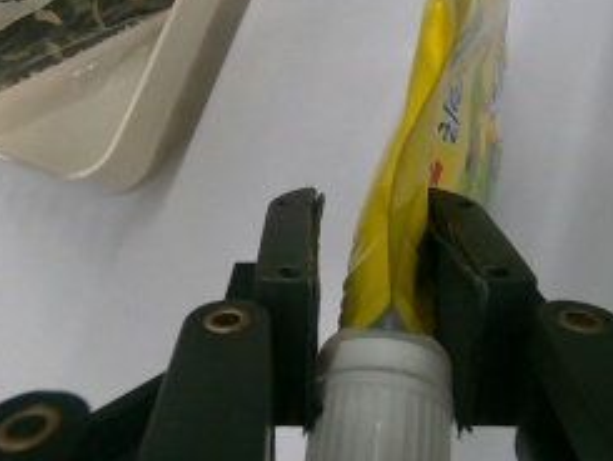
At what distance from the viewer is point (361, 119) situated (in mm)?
288

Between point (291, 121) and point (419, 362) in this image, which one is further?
point (291, 121)

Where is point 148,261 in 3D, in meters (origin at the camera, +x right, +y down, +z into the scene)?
(-0.085, 0.017, 0.295)

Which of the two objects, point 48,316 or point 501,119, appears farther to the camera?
point 48,316

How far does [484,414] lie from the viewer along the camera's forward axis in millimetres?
80

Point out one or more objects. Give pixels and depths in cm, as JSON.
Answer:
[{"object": "white ribbed cap", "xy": [376, 409], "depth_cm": 7.6}]

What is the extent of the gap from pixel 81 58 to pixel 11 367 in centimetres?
17.3

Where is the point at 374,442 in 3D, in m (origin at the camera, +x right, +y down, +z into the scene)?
(0.009, 0.028, 0.073)

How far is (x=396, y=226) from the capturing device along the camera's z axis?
92mm

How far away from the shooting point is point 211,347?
0.224 feet

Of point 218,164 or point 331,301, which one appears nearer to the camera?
point 331,301

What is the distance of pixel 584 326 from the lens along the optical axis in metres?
0.071

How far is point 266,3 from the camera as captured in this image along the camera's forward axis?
1.026 ft

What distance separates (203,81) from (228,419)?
279 millimetres

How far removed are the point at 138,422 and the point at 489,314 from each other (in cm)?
4.9

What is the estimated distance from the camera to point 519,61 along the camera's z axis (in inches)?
10.92

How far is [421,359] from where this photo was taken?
8.0cm

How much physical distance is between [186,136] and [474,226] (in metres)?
0.239
